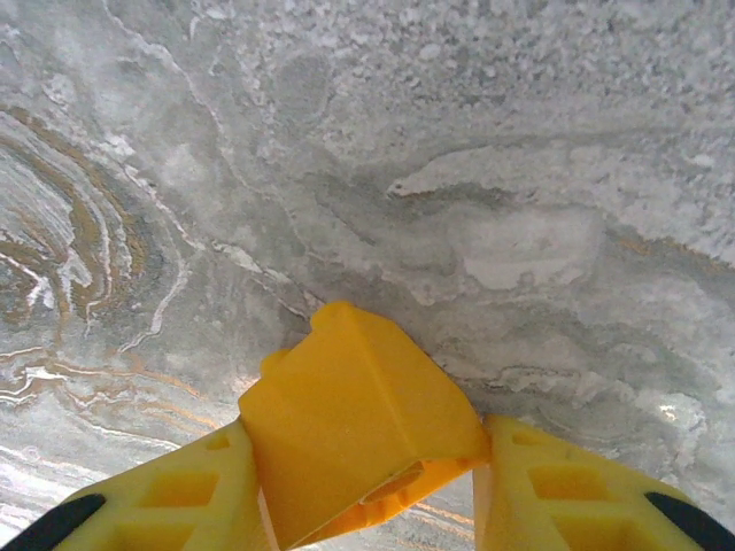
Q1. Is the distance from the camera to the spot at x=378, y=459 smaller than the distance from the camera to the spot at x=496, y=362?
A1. yes

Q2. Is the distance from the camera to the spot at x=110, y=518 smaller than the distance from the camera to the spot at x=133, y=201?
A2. yes

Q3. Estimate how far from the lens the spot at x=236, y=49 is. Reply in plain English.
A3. The depth is 8.1 cm.

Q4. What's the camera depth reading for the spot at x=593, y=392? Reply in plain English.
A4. It's roughly 8.8 cm from the lens.

